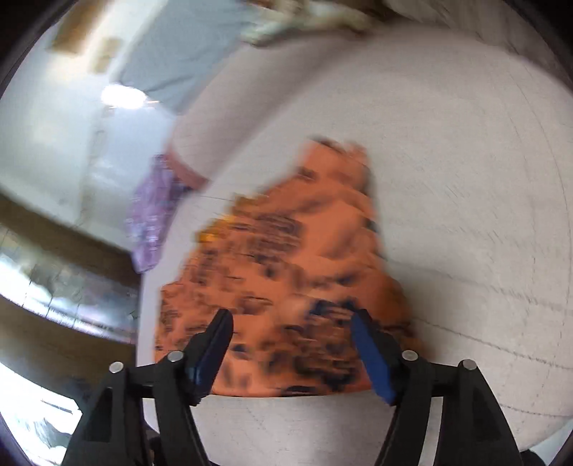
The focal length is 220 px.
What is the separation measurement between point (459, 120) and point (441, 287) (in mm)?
145

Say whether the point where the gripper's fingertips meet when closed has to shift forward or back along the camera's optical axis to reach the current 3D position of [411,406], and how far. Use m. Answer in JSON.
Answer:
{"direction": "back", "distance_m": 0.083}

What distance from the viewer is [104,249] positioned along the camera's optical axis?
104.6cm

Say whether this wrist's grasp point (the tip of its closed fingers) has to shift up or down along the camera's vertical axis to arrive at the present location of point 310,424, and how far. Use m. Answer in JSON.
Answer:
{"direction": "down", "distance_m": 0.090}

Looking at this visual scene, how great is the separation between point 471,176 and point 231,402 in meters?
0.294

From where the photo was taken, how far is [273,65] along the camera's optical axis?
393 mm

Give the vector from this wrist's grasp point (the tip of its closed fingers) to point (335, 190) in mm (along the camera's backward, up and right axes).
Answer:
(-48, 88, 37)

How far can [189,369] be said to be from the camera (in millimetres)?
65

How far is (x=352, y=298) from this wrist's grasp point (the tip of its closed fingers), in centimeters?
3.8

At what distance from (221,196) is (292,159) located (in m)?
0.210

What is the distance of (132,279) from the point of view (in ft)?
3.797

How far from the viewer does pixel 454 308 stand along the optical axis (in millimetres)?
97

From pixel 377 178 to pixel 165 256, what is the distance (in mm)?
660

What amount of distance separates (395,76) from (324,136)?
0.443 feet

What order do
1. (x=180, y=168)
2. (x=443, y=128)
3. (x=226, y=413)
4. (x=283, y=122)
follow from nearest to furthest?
(x=443, y=128) < (x=226, y=413) < (x=283, y=122) < (x=180, y=168)

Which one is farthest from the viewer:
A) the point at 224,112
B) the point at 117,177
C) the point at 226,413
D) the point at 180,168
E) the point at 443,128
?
the point at 117,177

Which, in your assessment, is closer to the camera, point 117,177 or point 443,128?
point 443,128

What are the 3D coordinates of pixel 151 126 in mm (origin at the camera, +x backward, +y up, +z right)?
(-695, 532, -589)

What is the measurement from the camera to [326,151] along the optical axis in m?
0.201

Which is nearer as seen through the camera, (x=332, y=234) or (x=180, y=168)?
(x=332, y=234)

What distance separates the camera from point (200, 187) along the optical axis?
654 millimetres

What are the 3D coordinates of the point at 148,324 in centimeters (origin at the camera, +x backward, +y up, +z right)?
(-54.4, -22.1, -42.7)

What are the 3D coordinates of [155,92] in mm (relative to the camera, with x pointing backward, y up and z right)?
(-500, 543, -459)

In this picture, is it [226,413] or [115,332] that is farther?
[115,332]

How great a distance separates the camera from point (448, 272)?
0.108m

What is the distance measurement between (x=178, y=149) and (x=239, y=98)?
0.832 feet

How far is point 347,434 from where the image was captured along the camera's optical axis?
0.343ft
